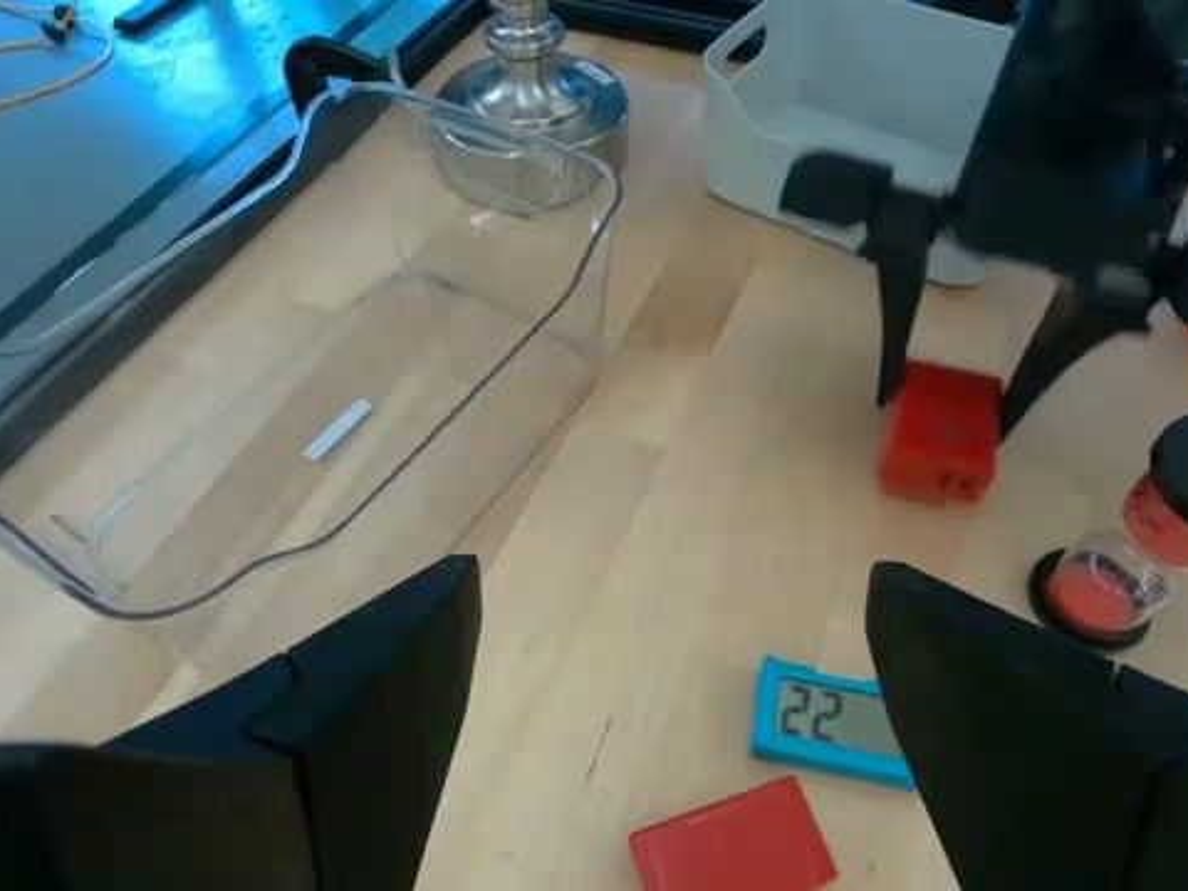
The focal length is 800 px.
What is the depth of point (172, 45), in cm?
240.5
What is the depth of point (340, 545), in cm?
35.5
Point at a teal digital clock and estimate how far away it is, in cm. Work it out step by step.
Location: (822, 726)
Edge pixels: (829, 770), (847, 678)
Span in pixels = sqrt((847 - 829)^2 + (770 - 678)^2) = 94 px
True span: about 3.5 cm
Distance from the camera = focal length * true span / span in pixels = 800 * 3.5 / 94 = 29.8 cm
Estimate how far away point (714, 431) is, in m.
0.390
